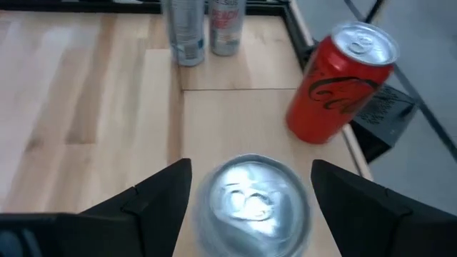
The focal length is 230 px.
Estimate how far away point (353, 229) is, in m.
0.076
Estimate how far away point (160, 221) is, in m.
0.071
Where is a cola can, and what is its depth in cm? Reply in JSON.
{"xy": [339, 81], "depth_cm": 18.9}
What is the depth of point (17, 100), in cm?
32.2
